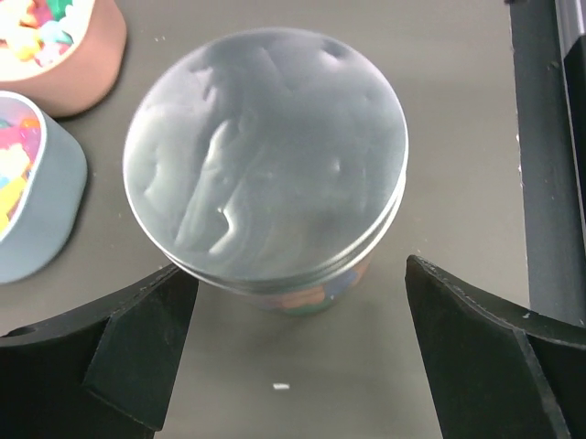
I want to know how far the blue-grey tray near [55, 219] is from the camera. 195 millimeters.
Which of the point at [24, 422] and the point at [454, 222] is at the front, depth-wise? The point at [24, 422].
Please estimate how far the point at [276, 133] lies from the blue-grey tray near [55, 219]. 160 millimeters.
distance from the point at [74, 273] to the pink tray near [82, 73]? 121 millimeters.
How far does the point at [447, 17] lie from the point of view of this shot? 240 millimeters.
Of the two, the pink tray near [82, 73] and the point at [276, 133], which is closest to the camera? The point at [276, 133].
